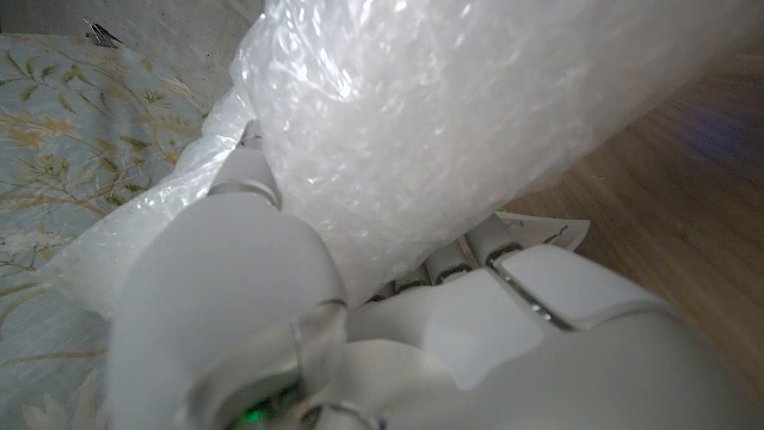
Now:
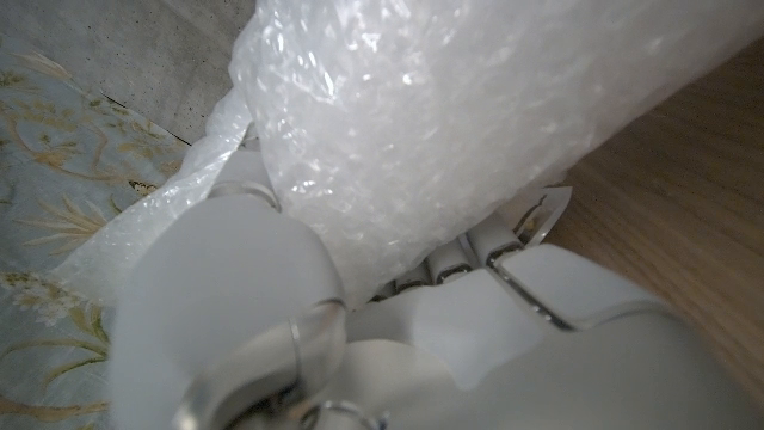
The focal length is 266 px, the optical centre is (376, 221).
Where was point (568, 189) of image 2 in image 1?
[586, 222]
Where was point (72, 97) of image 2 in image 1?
[191, 111]
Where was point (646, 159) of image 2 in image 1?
[676, 201]
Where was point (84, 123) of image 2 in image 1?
[197, 132]
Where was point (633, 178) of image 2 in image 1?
[659, 218]
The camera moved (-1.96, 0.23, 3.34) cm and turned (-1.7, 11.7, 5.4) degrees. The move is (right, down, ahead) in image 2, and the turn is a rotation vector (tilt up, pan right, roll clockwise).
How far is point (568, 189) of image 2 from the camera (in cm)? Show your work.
Match in image 1: (586, 222)
Lens distortion: small
Corrected for the turn = (586, 222) rotated by (1.7, -11.7, -5.4) degrees = (508, 199)
Parallax in x = 508 − 568 = -60 px
Pixels from centre = 508 − 376 = 132 px
Depth = (focal length × move right − pixels from centre × move ahead) / parallax = (266 × (-1.96) − 132 × 3.34) / (-60) = (-521.36 − 440.88) / (-60) = -962.24 / (-60) = 16.0 cm
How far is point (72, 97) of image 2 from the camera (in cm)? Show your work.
Match in image 1: (191, 111)
Lens distortion: small, but non-square pixels can throw off triangulation
Estimated depth ≈ 58.1 cm
